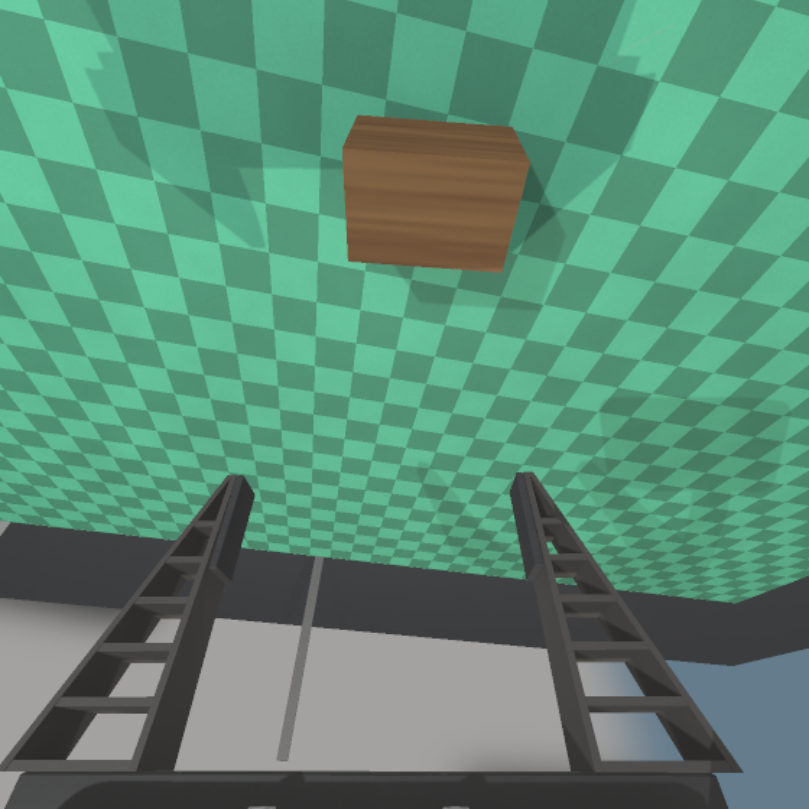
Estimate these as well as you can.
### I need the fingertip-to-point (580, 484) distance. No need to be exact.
20 centimeters

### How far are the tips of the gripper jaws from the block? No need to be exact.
9 centimeters

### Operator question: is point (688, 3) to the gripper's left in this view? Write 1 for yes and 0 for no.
0

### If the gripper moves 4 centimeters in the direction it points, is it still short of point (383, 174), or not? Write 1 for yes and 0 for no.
1

